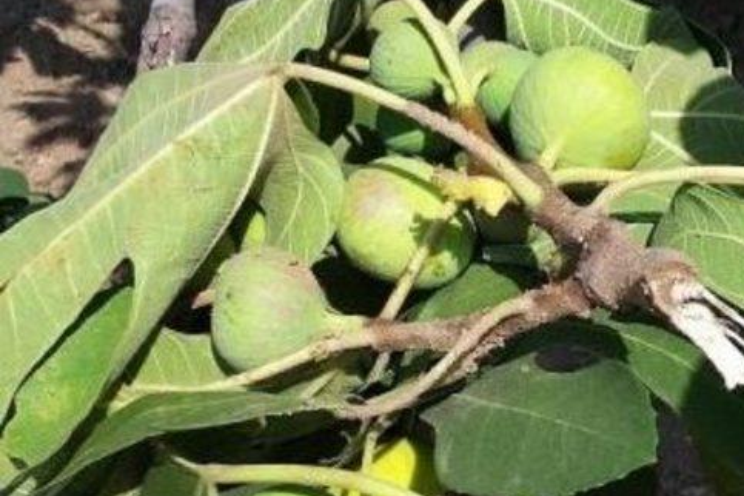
<question>What's the distance to the green stem seen at <327, 484> from the camera position? (in meters) Digits only.</question>
<answer>0.734</answer>
<question>Find the depth of the green fig seen at <578, 111>. (in meters) Digits only.</question>
<answer>0.739</answer>
<question>Ignore everything else; how wide is the green fig seen at <578, 111>? (in meters) Digits only.</question>
<answer>0.042</answer>
<question>Looking at this photo, what's the depth of the leaf stem seen at <704, 177>? (in meters) Digits only.</question>
<answer>0.732</answer>
